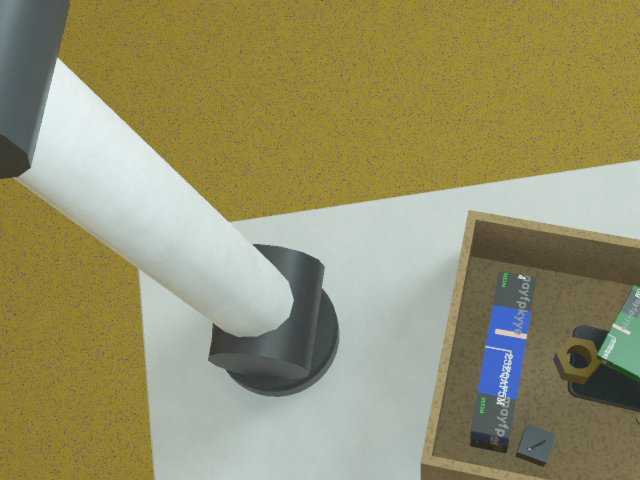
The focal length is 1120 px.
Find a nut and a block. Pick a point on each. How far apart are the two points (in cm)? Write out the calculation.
Nut: at (581, 349), depth: about 110.7 cm
Block: at (531, 440), depth: about 114.0 cm
Difference across the image: about 10.5 cm
Depth difference = 114.0 - 110.7 = 3.3 cm
Total distance = sqrt(difference across the image^2 + depth difference^2) = sqrt(10.5^2 + 3.3^2) = 11.0 cm
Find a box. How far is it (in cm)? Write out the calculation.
Position in the image: (502, 362)
Edge pixels: (487, 449), (516, 274)
Span in pixels = sqrt((516 - 487)^2 + (449 - 274)^2) = 177 px
Actual span: about 18.1 cm
Depth = focal length * actual span / span in pixels = 1120 * 18.1 / 177 = 114.5 cm
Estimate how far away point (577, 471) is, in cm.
115.6
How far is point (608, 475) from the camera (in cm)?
115.2
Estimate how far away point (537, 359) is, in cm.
119.8
